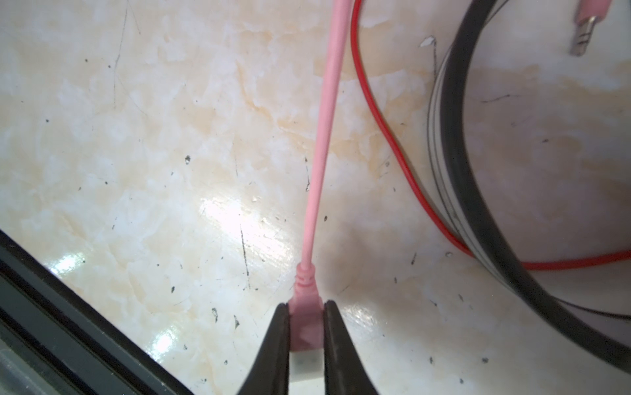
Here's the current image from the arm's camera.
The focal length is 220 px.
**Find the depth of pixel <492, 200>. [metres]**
Depth: 0.110 metres.

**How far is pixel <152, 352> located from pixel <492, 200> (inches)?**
Best guess: 8.6 inches.

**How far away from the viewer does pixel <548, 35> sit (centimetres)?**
10.3 centimetres or so.

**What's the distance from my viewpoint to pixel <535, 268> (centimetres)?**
10.7 centimetres or so.

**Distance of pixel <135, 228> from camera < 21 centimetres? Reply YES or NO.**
YES.

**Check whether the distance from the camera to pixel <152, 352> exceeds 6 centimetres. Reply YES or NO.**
YES.

